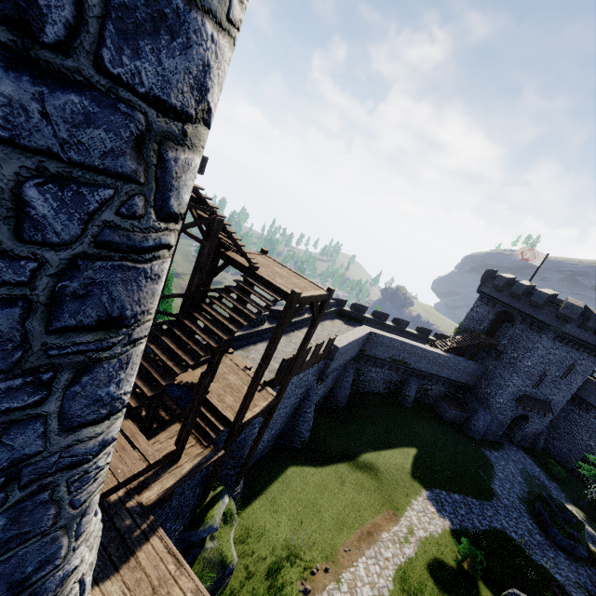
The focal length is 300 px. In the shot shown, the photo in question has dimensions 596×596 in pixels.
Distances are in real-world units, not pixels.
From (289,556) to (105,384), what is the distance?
17740mm

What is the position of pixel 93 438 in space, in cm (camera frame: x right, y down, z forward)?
(-171, 117, 250)

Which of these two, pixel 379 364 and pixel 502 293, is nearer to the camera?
pixel 379 364

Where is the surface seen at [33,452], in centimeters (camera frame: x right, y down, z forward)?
(-187, 109, 210)

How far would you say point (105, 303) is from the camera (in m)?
1.97

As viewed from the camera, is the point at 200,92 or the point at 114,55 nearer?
the point at 114,55

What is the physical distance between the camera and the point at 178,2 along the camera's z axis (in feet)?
4.83

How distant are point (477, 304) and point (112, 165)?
145 feet

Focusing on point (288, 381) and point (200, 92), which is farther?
point (288, 381)

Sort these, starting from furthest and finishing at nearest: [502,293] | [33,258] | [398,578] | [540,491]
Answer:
[502,293] > [540,491] > [398,578] > [33,258]

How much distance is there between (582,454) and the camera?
117 ft

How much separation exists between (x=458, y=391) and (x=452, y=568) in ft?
71.9

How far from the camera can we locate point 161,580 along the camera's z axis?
23.6 ft

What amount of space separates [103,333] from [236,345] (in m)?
16.4

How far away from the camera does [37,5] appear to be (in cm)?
113

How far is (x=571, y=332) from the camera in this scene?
29.7 meters

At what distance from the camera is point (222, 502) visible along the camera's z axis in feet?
45.2

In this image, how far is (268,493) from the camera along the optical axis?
1770 centimetres

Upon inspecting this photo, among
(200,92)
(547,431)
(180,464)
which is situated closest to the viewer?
(200,92)

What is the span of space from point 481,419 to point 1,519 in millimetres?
39707

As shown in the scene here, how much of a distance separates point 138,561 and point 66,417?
7.97 metres

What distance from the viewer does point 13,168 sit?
1.30m

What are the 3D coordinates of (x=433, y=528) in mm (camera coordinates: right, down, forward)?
(8703, 14804, 19141)
